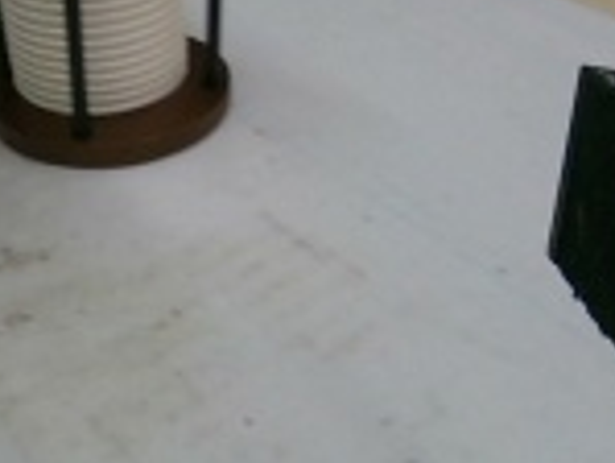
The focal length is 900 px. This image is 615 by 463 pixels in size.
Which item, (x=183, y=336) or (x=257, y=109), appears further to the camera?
(x=257, y=109)

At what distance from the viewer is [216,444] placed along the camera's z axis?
0.816 feet

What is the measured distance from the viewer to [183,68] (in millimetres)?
379

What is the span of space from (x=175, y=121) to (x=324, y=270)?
96 millimetres

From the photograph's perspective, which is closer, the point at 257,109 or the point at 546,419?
the point at 546,419

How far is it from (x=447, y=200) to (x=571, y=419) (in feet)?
0.340

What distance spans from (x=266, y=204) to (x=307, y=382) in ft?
0.285

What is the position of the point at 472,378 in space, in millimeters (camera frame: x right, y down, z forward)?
(46, 42, 275)

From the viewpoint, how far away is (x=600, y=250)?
109 mm

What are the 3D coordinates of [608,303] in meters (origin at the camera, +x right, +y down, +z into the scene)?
(0.033, 0.008, 0.108)

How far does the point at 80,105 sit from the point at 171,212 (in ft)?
0.182

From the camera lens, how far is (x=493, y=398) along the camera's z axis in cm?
26.9

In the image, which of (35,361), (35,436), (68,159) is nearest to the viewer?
(35,436)

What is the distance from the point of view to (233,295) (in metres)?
0.295

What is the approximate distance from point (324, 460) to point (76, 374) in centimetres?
7.6

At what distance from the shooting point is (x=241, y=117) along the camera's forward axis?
0.385 metres

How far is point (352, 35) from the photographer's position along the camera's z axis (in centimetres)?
45.1

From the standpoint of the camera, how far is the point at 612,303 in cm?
10.7

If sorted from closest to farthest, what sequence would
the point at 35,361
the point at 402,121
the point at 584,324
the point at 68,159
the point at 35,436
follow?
the point at 35,436, the point at 35,361, the point at 584,324, the point at 68,159, the point at 402,121

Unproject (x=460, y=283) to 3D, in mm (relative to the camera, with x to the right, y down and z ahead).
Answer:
(48, 16, 307)

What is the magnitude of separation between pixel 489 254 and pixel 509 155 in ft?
0.216

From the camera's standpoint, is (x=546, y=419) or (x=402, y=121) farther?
(x=402, y=121)

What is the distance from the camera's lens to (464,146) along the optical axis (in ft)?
1.228
